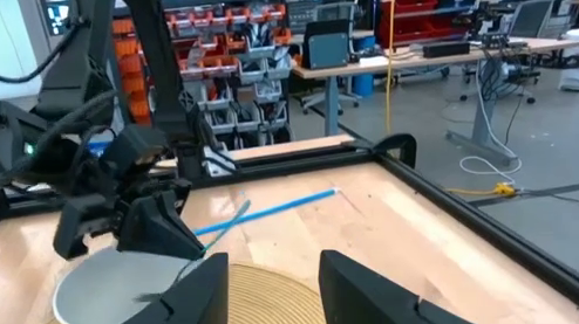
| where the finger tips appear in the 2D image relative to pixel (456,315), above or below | above |
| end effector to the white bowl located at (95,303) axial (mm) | 248 |
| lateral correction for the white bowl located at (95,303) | left |
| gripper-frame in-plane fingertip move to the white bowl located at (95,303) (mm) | left: 165, down: 194 |
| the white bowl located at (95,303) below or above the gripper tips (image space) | below |
